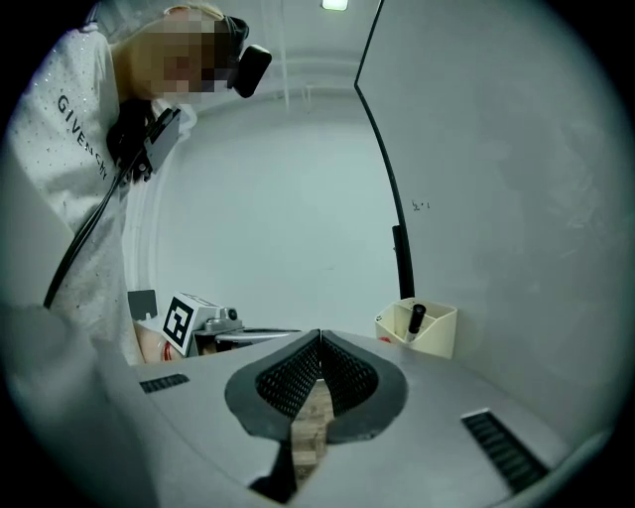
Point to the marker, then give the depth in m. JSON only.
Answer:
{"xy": [416, 317], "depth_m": 0.159}

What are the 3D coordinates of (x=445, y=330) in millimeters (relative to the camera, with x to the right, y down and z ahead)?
(202, 123, 177)

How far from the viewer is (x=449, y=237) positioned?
207mm

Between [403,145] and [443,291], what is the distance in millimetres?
327

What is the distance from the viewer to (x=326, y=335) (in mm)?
96

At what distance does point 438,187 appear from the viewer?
0.705 ft

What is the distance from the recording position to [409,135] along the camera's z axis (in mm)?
250

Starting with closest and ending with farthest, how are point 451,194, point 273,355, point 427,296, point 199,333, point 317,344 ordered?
point 273,355
point 317,344
point 199,333
point 451,194
point 427,296

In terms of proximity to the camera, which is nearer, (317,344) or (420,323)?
(317,344)

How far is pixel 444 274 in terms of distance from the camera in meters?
0.22

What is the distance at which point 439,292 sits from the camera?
23.5 centimetres

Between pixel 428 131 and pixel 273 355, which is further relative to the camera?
pixel 428 131

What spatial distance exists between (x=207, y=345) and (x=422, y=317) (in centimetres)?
27.6

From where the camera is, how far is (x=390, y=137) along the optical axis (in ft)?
1.03

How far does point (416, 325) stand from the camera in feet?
0.54

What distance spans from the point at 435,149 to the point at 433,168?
0.04m

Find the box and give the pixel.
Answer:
(434, 333)

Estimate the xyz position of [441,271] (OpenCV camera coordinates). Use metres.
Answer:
(0.228, 0.034, 0.230)

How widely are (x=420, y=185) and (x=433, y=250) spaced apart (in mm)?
136
